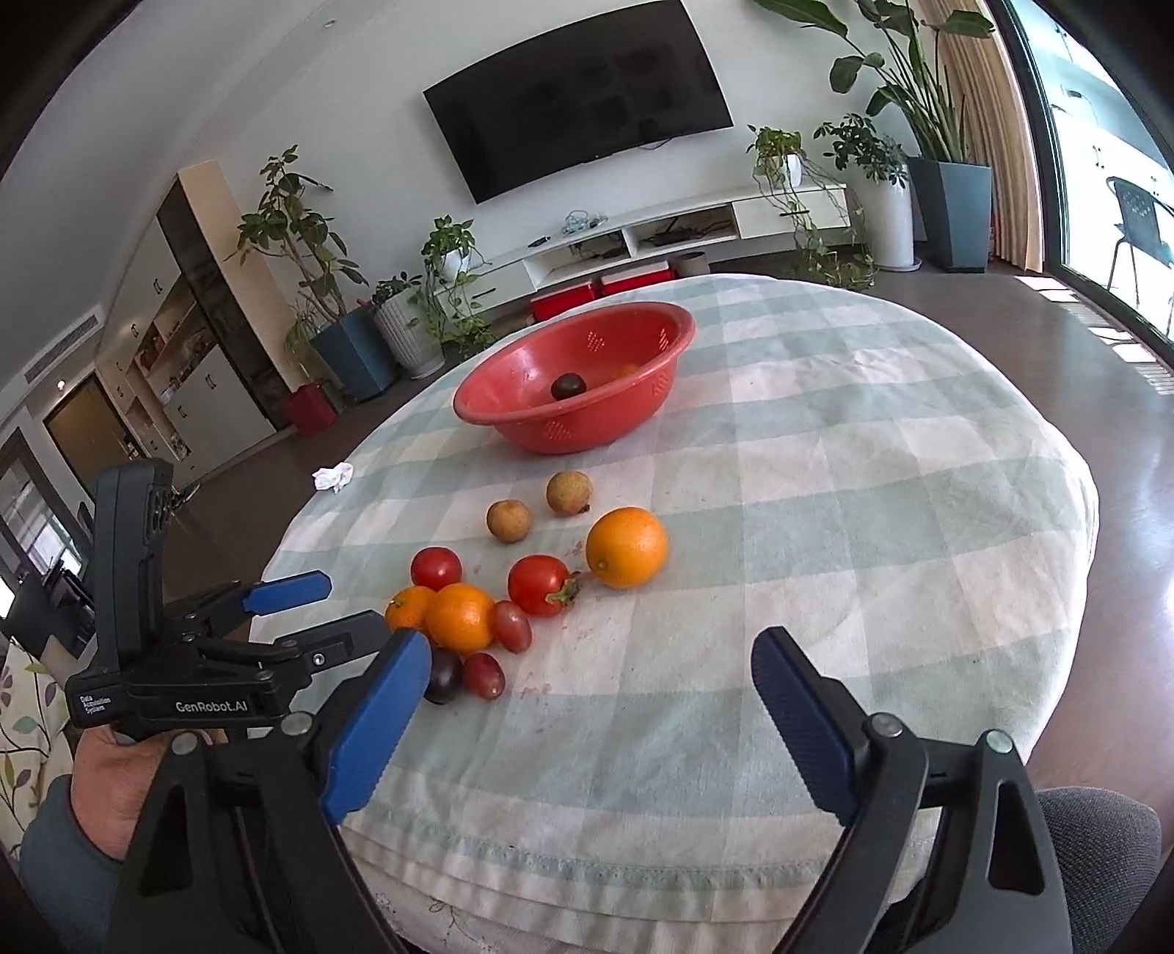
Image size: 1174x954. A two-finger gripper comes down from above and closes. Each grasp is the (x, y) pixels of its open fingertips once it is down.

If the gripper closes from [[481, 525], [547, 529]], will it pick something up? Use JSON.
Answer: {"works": true}

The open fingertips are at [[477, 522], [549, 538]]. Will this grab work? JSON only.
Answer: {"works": true}

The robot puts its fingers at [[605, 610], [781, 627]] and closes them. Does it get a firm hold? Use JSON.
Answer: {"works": false, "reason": "misses"}

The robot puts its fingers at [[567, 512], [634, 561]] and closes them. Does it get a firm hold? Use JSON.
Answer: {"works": false, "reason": "finger_hits_object"}

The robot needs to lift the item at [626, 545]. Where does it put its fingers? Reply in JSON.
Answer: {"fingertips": [[564, 555], [707, 576]]}

